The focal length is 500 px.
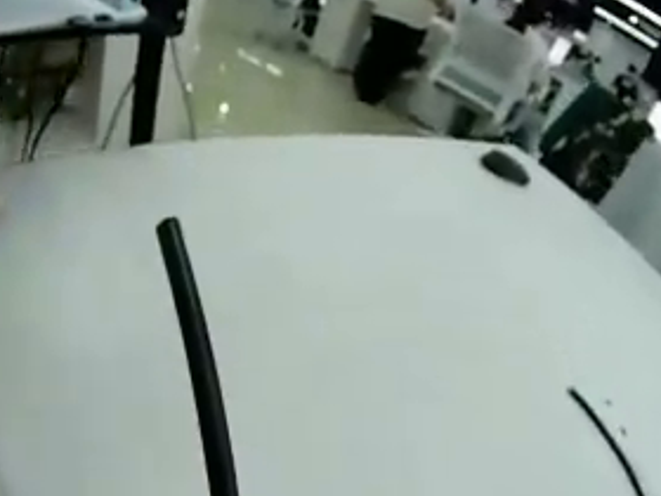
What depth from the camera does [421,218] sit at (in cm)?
58.0

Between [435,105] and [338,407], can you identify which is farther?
[435,105]

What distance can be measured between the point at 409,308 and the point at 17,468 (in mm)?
327

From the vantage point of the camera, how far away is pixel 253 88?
325.9cm

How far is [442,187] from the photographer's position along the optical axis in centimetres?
68.6

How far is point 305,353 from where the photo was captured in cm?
34.1

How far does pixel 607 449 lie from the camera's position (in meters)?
0.39

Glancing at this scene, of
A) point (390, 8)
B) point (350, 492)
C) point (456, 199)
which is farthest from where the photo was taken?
point (390, 8)

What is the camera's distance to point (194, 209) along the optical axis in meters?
0.43

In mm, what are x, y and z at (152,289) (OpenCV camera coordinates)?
(-125, 28, 338)

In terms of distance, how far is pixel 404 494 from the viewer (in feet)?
0.90

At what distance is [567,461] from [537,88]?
3.22 meters

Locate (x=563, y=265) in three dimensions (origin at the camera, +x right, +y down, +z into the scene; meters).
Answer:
(0.328, 0.010, 0.652)

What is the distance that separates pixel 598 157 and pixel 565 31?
151.3cm

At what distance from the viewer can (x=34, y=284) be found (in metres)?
0.30

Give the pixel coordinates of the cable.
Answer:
(197, 355)

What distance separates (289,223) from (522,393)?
0.26m

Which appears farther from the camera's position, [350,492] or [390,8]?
[390,8]
